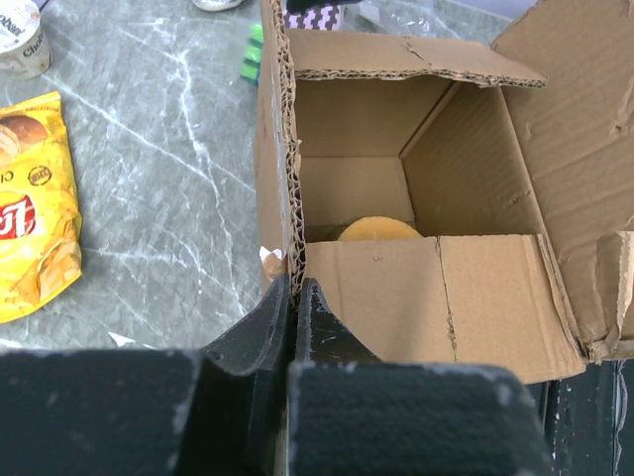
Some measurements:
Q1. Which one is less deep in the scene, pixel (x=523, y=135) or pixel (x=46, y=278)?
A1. pixel (x=523, y=135)

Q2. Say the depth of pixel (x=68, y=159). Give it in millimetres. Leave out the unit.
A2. 432

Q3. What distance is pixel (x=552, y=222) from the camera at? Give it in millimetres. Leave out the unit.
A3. 273

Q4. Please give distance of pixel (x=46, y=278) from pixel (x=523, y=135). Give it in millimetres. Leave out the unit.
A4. 448

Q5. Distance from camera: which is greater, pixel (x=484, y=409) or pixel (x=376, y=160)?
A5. pixel (x=376, y=160)

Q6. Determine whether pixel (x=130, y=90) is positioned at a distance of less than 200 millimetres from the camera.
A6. nope

